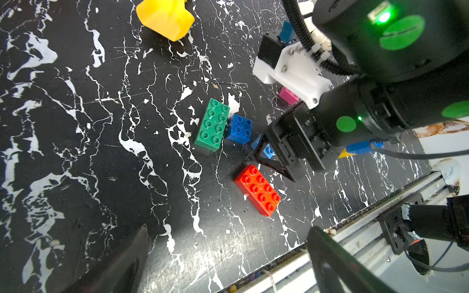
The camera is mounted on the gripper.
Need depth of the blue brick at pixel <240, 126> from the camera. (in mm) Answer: 237 millimeters.
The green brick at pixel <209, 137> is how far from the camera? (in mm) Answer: 214 millimeters.
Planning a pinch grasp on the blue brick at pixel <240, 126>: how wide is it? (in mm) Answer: 34 millimeters.
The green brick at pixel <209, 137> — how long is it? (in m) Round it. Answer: 0.06 meters.
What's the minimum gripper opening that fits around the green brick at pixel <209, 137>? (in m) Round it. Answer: 0.03 meters.
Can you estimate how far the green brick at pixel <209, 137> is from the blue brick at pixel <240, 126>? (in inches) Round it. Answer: 2 inches.
